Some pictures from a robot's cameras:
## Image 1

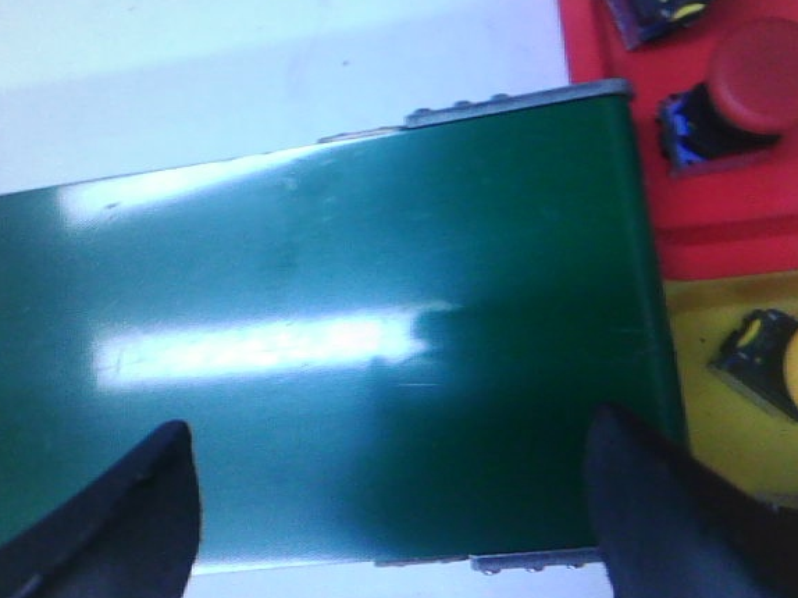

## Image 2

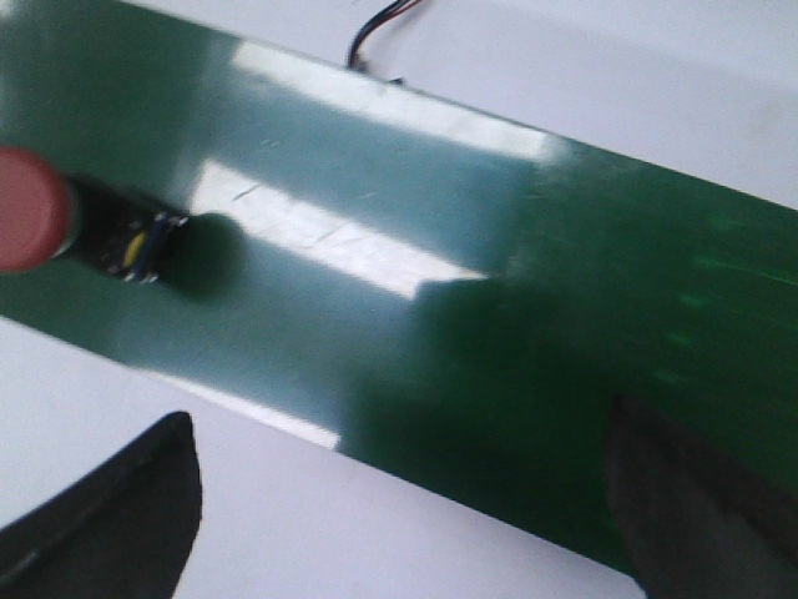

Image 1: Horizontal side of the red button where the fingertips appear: left
